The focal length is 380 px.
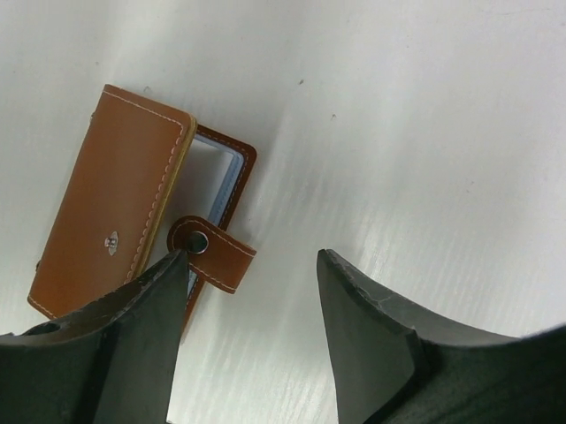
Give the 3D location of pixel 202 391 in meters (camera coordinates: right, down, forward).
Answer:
(-0.038, 0.085, 0.177)

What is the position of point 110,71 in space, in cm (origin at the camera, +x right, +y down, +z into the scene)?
(-7.9, -6.5, 16.9)

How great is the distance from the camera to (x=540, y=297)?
17.2 cm

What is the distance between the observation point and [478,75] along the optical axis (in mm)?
167

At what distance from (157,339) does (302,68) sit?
4.95 inches

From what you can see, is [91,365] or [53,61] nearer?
[91,365]

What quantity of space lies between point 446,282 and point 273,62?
0.123 meters

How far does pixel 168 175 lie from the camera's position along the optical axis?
12.9cm

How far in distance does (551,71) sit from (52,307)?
8.94 inches

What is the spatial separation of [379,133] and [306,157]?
3.3 centimetres

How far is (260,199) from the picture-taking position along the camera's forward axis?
0.171m

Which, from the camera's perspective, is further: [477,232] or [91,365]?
[477,232]

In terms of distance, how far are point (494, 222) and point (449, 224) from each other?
0.019 metres

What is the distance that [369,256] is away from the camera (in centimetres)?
17.2

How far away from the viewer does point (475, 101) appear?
168 millimetres

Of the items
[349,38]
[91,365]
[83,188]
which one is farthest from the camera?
[349,38]

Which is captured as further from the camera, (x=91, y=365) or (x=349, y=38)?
(x=349, y=38)

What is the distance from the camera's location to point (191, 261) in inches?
6.28

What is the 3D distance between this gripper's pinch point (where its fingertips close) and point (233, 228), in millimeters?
27

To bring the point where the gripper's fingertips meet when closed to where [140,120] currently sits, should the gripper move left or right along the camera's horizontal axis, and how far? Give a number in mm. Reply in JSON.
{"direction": "left", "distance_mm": 40}

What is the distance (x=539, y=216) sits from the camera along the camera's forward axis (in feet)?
0.557

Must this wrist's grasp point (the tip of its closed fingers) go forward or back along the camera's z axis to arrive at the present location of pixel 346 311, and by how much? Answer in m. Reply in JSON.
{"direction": "back", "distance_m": 0.046}

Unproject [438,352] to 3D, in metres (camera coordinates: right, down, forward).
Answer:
(0.021, 0.019, 0.053)

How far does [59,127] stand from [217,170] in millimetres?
77

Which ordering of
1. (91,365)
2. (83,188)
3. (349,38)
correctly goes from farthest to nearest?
(349,38)
(83,188)
(91,365)

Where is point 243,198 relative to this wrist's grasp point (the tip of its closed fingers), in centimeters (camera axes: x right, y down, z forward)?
(-0.5, -2.3, 2.2)

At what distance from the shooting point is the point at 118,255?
134 mm
